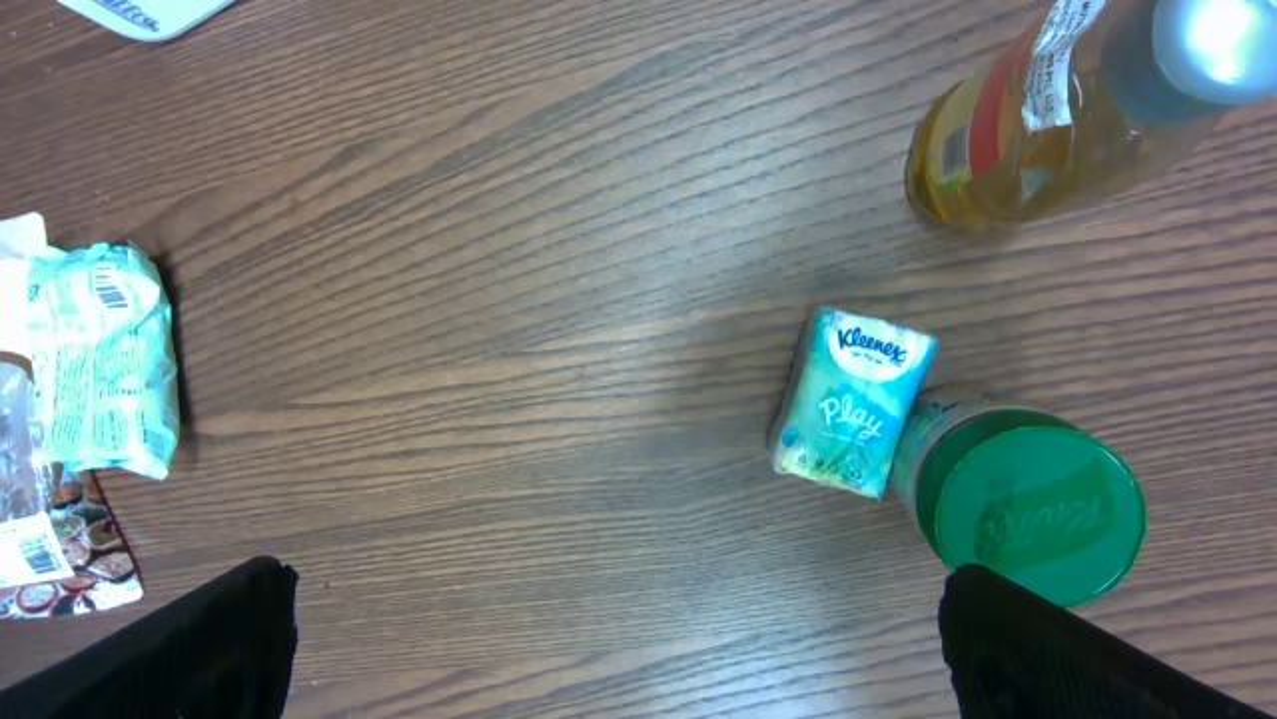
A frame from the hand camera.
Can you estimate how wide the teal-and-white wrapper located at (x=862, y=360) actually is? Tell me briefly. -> Around 0.049 m across.
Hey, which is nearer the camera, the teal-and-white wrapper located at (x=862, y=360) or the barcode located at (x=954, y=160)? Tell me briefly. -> It's the barcode.
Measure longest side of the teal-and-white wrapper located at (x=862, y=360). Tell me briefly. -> About 0.073 m, I think.
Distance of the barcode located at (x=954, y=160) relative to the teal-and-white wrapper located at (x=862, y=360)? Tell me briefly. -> Roughly 0.083 m.
